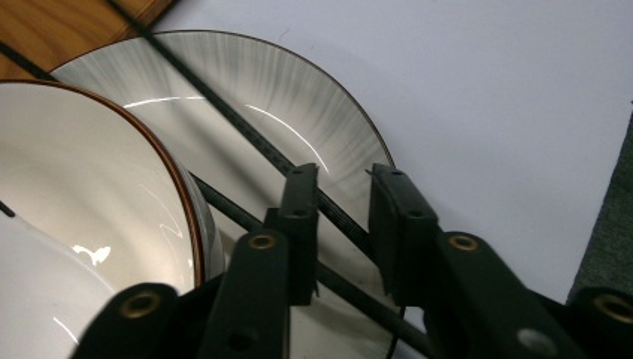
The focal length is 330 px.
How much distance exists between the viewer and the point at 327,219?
133 mm

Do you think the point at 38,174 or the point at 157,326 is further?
the point at 38,174

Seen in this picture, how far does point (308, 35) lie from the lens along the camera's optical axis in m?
0.179

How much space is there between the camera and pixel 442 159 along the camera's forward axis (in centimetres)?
15.4

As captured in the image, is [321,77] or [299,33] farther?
[299,33]

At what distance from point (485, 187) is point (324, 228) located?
0.079 meters

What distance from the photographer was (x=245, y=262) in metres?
0.065

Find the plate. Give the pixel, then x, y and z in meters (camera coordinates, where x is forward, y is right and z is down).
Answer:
(299, 96), at (0.140, -0.007, -0.036)

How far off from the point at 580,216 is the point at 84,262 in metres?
0.198

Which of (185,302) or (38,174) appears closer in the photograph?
(185,302)

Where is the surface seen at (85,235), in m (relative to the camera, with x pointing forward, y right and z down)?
(0.115, -0.082, 0.020)

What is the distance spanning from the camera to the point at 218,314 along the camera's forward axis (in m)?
0.052

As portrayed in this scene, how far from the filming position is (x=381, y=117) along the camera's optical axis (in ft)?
0.532

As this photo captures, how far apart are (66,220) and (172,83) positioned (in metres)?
0.074

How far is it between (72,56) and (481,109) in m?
0.219

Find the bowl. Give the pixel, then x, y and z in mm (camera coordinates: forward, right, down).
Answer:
[90, 195], at (119, -83, 6)

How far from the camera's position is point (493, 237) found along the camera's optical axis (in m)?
0.142

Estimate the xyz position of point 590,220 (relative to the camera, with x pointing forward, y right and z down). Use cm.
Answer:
(14.4, 12.2, 1.8)

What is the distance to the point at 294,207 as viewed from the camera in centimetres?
8.1
